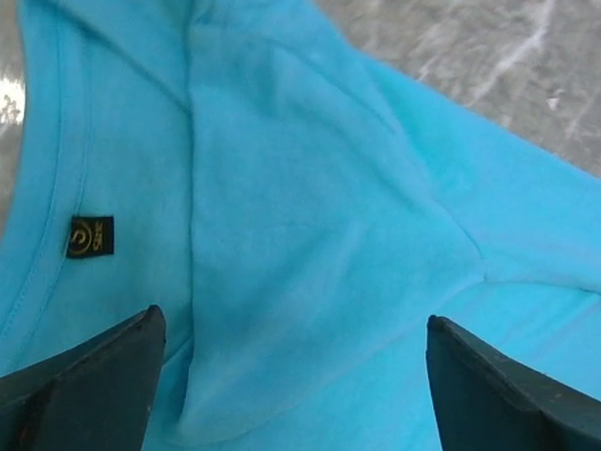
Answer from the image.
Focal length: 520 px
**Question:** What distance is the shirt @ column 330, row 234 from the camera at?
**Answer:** about 25.0 centimeters

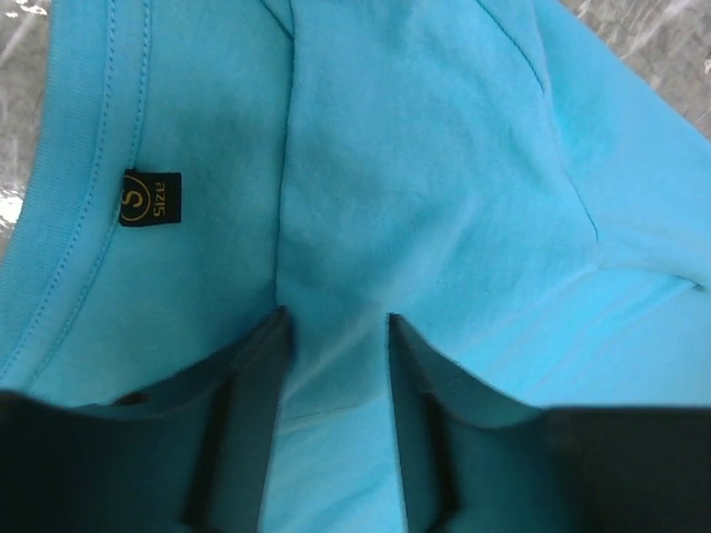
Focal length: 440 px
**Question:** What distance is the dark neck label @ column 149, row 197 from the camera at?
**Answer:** about 12.3 centimeters

